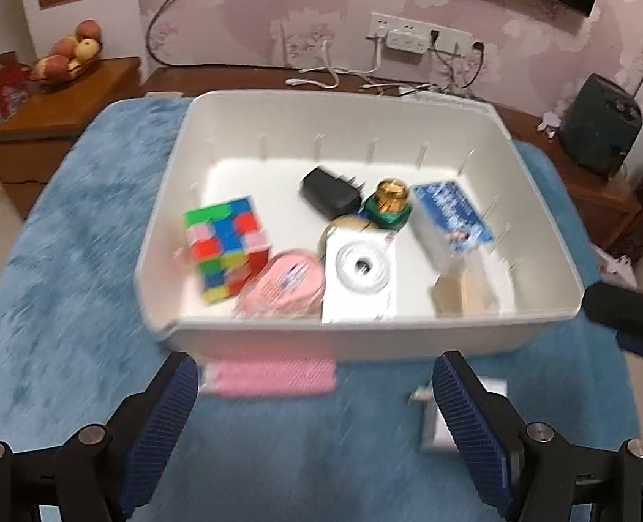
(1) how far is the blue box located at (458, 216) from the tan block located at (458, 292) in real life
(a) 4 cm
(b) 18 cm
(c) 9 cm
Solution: c
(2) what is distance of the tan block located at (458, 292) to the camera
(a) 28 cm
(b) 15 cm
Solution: a
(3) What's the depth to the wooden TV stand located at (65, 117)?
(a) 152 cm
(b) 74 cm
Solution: b
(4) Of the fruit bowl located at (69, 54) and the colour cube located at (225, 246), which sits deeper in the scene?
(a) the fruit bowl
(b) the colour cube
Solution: a
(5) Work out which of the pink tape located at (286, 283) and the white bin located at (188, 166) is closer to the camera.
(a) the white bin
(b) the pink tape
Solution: b
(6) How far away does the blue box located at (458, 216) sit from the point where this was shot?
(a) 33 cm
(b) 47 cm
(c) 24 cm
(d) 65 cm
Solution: a
